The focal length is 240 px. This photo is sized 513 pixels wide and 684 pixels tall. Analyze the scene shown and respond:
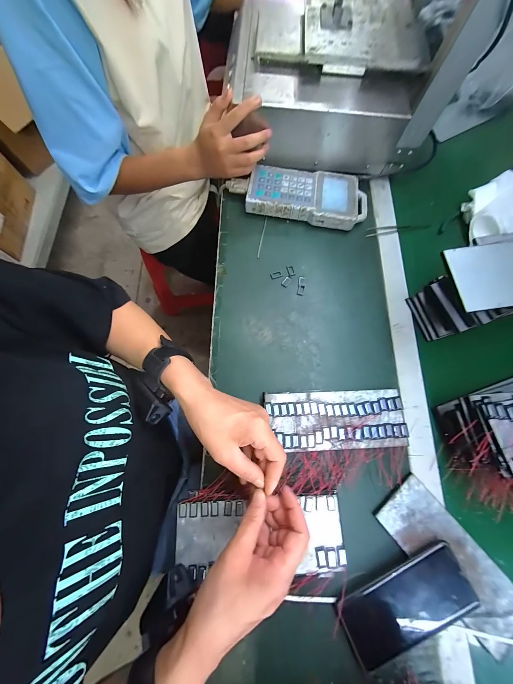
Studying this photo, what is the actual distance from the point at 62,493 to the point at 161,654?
0.524 feet

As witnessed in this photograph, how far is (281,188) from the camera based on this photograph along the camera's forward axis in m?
0.45

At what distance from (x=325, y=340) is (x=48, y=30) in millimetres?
572

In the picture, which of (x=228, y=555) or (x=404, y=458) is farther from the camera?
(x=404, y=458)

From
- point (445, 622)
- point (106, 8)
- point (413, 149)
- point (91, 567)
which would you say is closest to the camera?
point (91, 567)

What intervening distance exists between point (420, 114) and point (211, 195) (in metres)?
0.49

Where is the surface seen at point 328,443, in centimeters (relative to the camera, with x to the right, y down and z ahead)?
(10.2, 14.4, 34.3)

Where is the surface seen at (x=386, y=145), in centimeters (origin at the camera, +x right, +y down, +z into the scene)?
(23.2, -35.1, 43.2)

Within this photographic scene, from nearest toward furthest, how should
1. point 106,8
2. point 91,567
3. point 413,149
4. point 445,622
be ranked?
1. point 91,567
2. point 445,622
3. point 106,8
4. point 413,149

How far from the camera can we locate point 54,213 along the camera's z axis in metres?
1.15

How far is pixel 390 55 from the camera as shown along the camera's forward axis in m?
0.37

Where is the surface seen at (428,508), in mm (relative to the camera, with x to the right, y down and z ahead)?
(237, 229, 333)

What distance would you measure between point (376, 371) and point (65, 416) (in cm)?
40.4

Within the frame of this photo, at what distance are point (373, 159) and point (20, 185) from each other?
47.97 inches

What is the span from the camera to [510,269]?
0.29m

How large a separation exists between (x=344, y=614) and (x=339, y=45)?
0.79 metres

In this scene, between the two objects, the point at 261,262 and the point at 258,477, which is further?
the point at 261,262

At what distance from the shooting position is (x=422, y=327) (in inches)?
16.07

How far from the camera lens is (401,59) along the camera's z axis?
0.37 meters

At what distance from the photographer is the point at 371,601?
0.966 ft

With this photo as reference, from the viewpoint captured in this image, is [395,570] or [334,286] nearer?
[395,570]

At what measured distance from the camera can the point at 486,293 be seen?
281 millimetres

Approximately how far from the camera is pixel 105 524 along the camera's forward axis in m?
0.23
